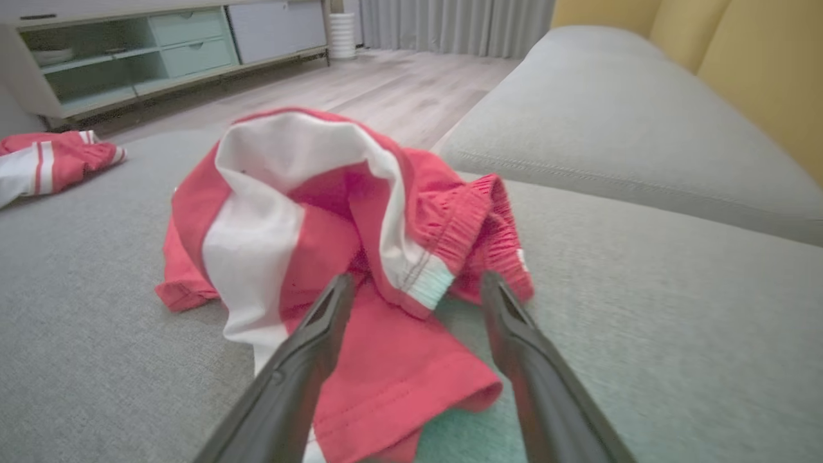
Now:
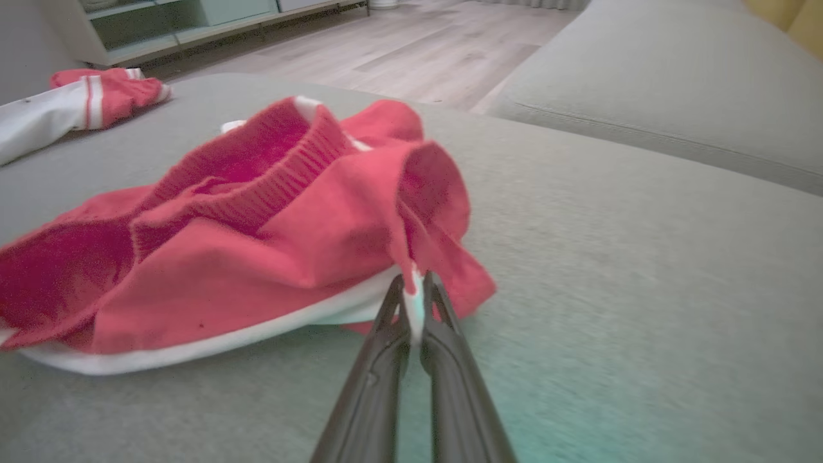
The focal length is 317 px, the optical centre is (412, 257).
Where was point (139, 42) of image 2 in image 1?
[96, 94]
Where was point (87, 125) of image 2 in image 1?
[37, 190]
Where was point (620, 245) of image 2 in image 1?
[537, 286]
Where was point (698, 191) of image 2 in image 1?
[609, 230]
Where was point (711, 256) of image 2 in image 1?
[616, 291]
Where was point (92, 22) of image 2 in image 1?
[47, 76]
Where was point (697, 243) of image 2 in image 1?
[605, 279]
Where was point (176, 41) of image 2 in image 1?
[135, 93]
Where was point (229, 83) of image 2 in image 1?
[184, 142]
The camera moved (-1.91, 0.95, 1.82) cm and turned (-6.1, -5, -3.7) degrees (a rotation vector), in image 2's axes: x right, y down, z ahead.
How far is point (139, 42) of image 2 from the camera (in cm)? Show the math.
Match in image 1: (96, 94)
Lens distortion: too large to triangulate
Estimated depth ~ 147.5 cm
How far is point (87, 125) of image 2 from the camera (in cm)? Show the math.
Match in image 1: (37, 190)
Lens distortion: too large to triangulate
Estimated depth ~ 29.6 cm
